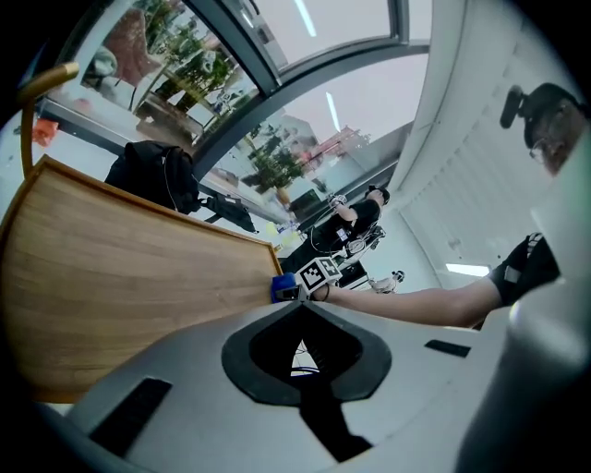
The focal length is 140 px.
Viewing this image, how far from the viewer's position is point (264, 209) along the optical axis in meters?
1.34

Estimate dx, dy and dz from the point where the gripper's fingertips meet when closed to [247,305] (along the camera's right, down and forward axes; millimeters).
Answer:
(-129, 118, 196)

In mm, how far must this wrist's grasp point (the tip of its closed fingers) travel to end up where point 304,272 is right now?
229

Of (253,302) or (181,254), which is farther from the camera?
(253,302)

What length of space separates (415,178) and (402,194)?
0.57 m

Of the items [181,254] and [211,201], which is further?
[211,201]

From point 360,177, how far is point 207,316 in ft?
7.05

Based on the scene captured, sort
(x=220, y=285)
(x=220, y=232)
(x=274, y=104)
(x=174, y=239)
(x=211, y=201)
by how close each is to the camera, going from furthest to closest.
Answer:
(x=211, y=201) > (x=274, y=104) > (x=220, y=232) > (x=220, y=285) > (x=174, y=239)

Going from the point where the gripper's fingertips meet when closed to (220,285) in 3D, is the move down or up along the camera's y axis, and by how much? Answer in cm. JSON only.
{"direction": "down", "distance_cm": 5.7}

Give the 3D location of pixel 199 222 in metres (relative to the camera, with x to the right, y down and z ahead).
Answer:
(-0.225, -0.028, 0.283)

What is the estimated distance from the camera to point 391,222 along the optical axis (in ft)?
10.01

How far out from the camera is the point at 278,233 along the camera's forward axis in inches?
57.33

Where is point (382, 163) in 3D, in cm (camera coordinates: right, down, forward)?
(121.2, -102.2, 169.1)

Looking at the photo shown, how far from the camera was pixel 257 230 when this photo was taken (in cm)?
111.4

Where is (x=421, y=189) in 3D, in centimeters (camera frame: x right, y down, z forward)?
(231.4, -83.6, 204.6)

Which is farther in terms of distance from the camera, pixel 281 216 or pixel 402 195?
pixel 402 195

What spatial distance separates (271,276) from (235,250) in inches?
6.04

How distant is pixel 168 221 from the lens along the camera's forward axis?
219mm

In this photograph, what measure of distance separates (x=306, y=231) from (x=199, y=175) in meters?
1.68

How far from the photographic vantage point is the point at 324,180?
149.6 centimetres

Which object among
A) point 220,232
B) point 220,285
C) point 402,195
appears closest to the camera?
point 220,285

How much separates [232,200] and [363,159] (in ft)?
4.82

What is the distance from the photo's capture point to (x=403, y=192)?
238.1cm

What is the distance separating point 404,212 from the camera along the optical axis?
3042 millimetres

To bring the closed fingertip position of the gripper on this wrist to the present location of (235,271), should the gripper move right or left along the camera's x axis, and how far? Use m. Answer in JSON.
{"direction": "left", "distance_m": 0.166}

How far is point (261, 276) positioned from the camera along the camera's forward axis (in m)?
0.41

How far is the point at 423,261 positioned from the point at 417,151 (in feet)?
8.86
